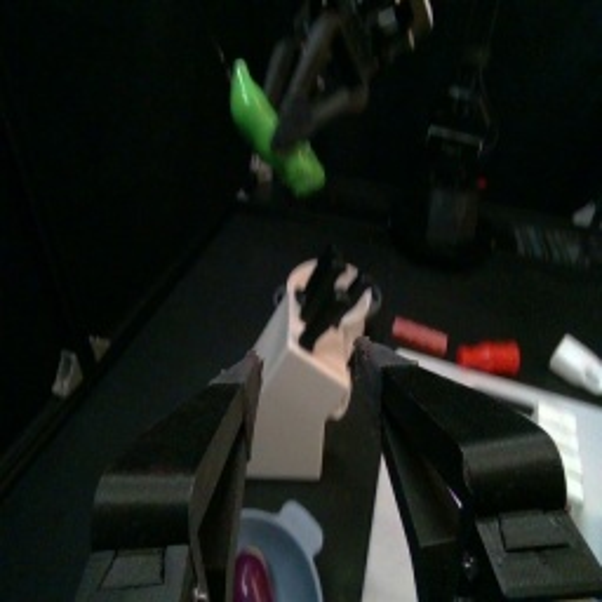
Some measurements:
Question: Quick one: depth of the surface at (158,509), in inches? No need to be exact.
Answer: It's roughly 3 inches from the lens.

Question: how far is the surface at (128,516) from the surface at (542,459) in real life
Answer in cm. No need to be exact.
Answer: It comes to 8 centimeters.

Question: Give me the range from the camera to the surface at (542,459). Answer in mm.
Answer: Roughly 72 millimeters.

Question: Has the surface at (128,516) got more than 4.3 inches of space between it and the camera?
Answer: nope

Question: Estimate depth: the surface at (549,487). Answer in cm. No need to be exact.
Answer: Depth: 7 centimeters.

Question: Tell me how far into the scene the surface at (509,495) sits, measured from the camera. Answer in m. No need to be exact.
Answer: Maybe 0.07 meters.

